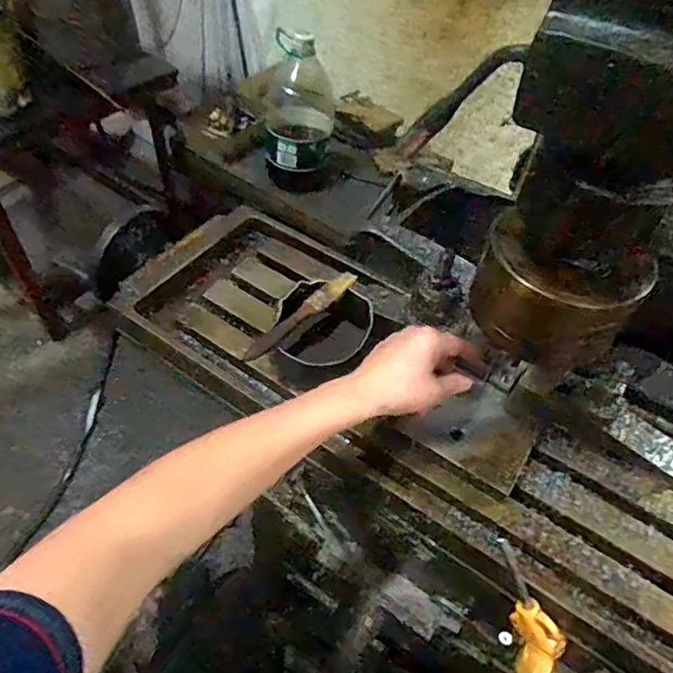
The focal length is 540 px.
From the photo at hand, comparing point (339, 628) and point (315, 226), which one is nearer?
point (339, 628)

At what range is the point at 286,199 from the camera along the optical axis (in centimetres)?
153.0

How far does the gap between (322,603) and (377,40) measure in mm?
1594

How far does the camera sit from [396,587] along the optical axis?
60.2cm

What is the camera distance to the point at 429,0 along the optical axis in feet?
5.02

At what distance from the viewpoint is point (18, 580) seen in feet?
0.92

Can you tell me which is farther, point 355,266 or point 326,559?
point 355,266

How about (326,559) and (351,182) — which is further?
(351,182)

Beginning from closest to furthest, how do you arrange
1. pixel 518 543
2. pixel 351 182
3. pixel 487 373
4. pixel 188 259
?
pixel 518 543 < pixel 487 373 < pixel 188 259 < pixel 351 182

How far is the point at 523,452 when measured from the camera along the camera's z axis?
50.1 centimetres

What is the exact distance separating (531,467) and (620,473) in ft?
0.29

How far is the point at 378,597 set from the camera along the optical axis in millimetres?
604

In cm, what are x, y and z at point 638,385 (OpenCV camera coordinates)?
(31.8, 5.2, 57.1)

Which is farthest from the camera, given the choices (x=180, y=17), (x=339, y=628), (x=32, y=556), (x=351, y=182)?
(x=180, y=17)

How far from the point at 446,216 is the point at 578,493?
0.42 m

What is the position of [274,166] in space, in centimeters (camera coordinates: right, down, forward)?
(-16.7, -45.2, 144.1)

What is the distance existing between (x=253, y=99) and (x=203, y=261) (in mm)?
1210

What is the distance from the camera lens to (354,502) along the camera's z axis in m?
0.62

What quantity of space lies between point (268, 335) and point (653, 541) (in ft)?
1.31

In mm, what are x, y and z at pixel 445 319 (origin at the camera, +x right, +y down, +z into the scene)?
(107, -17, 531)

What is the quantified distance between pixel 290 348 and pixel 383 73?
141.9cm

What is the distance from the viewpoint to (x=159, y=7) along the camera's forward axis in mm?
1962

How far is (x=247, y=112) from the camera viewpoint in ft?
5.36
